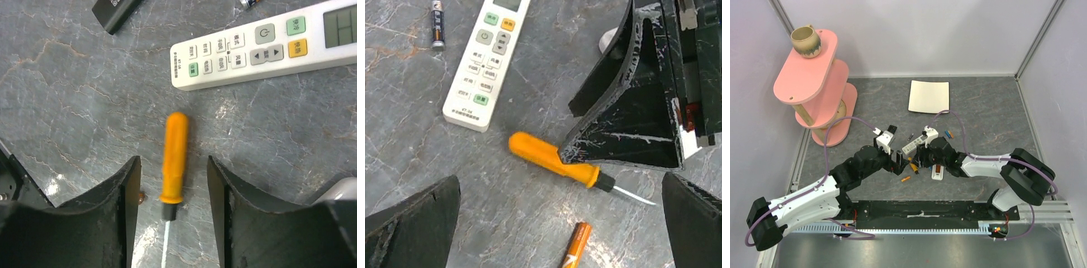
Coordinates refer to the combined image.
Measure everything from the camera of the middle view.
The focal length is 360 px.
**Gripper fingertips — closer to the dark battery @ x=437, y=22 or the white remote control @ x=490, y=48?**
the white remote control

